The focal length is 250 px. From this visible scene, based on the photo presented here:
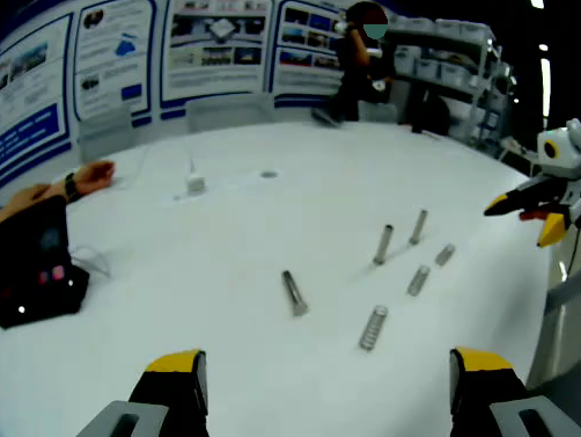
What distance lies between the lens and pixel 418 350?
0.198 metres

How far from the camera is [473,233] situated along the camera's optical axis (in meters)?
0.394

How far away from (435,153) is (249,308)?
1.072 meters

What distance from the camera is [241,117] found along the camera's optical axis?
105.3cm

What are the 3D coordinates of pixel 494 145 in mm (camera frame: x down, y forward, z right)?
(-1147, 2511, 2855)

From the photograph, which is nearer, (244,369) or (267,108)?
(244,369)

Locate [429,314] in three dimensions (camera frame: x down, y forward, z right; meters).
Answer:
(0.111, 0.237, 0.161)

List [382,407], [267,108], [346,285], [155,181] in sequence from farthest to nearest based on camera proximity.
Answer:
[267,108] > [155,181] > [346,285] > [382,407]

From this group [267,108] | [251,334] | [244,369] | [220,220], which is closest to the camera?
[244,369]

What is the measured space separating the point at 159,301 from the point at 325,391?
20.3 centimetres

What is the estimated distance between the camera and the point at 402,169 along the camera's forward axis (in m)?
0.669

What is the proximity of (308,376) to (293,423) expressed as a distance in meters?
0.048

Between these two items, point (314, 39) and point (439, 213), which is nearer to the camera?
point (439, 213)

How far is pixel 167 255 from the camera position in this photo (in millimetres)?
311

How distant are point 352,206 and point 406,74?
2.488 metres

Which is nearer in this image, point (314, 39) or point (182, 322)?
point (182, 322)

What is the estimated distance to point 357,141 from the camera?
91.0 centimetres

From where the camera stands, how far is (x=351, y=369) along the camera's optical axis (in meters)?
0.188

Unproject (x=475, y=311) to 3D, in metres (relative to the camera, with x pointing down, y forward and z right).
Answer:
(0.117, 0.233, 0.235)

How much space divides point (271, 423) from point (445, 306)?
0.239 m

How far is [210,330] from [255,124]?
1.035 m

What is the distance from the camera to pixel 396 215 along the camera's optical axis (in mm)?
430

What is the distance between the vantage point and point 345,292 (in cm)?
27.1
